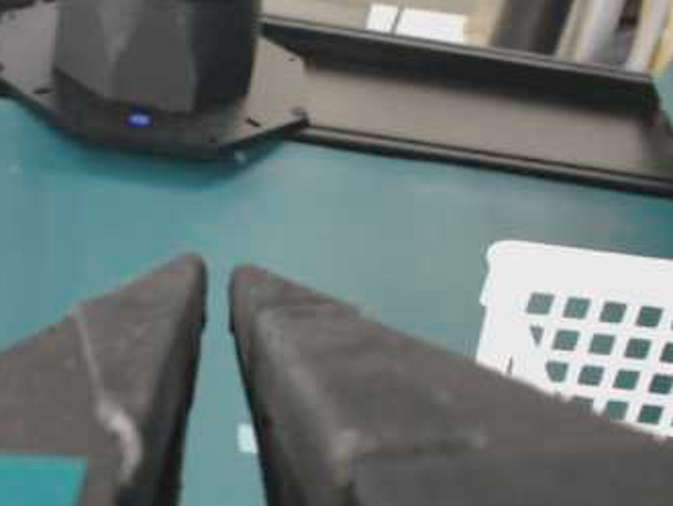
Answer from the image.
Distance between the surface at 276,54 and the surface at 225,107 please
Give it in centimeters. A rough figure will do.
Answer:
10 centimeters
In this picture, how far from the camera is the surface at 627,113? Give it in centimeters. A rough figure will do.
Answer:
100 centimeters
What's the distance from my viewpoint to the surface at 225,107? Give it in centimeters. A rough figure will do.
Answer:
82 centimeters
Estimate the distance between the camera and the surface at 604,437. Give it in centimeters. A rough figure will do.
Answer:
9 centimeters
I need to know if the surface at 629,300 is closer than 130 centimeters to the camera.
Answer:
yes
